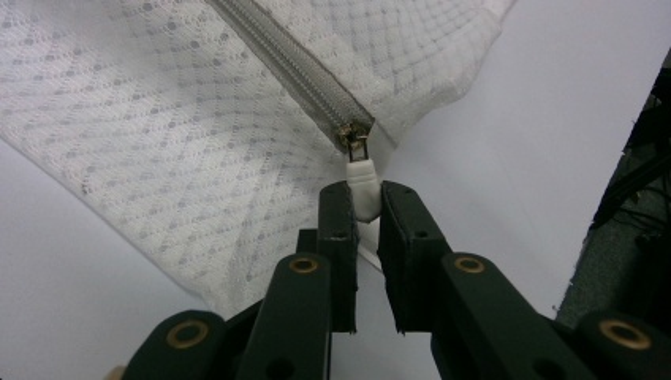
the closed zipper at pixel (293, 67) depth (from camera):
10.9 cm.
farther from viewpoint the spot at pixel (212, 190) vs the spot at pixel (390, 200):
The spot at pixel (212, 190).
the spot at pixel (84, 334) distance to camera:
9.2 cm.
Euclidean the spot at pixel (578, 51)–the closed zipper at pixel (293, 67):
17.4 cm.
